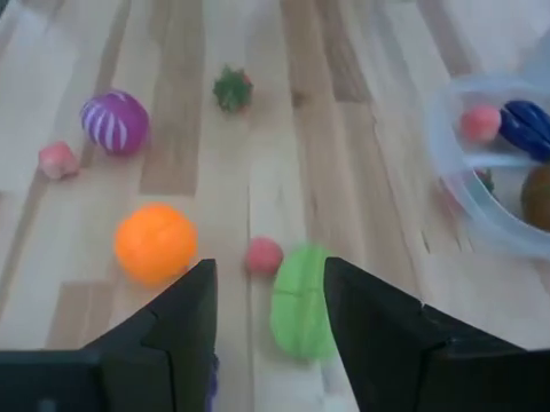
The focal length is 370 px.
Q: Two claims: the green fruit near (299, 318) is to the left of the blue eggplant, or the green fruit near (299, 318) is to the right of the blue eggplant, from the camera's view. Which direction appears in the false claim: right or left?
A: Right
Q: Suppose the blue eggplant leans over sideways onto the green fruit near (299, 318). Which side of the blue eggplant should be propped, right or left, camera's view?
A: Left
